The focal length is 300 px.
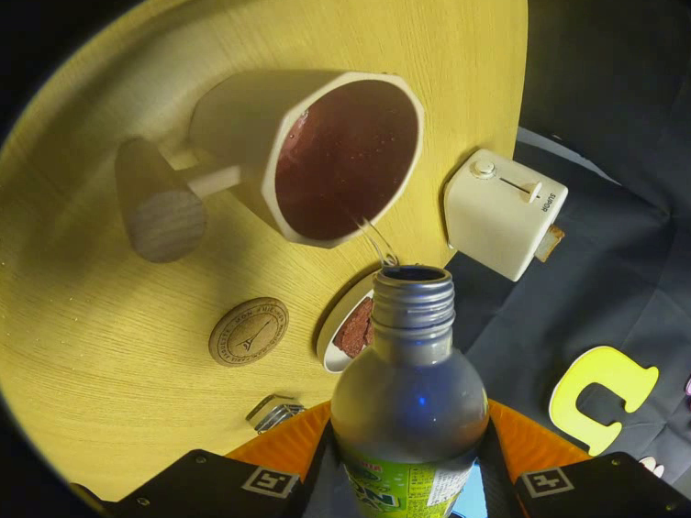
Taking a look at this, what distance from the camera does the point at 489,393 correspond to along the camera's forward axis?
1.849 feet

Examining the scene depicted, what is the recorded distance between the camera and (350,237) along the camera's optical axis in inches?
4.82

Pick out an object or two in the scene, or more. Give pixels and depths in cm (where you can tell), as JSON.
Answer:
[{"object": "cream toaster", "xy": [503, 212], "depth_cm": 34.4}, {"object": "yellow wooden table", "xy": [123, 374]}, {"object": "wooden handle", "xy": [160, 203]}, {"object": "clear bottle", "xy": [410, 383]}, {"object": "cream faceted cup", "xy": [311, 158]}, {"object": "small white dish", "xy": [348, 328]}]

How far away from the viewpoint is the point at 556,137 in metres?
0.694

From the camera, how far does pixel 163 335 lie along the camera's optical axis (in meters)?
0.192

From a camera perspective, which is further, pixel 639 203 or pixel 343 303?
pixel 639 203

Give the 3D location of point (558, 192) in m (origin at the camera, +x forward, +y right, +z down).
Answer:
(0.320, 0.275, -0.113)

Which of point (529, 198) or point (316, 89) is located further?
point (529, 198)

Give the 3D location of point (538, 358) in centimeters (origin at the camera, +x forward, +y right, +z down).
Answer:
(55.8, 43.9, 26.3)

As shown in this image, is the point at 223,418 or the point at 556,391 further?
the point at 556,391

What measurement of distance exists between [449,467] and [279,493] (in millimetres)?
65

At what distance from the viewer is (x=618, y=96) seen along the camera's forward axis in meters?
0.400

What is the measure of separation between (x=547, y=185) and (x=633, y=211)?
663 millimetres

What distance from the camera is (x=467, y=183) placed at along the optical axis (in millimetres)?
371

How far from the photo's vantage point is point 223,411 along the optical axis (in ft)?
0.938

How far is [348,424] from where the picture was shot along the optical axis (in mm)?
95

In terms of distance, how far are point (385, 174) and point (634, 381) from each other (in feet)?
2.824

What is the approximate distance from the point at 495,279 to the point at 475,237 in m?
0.307
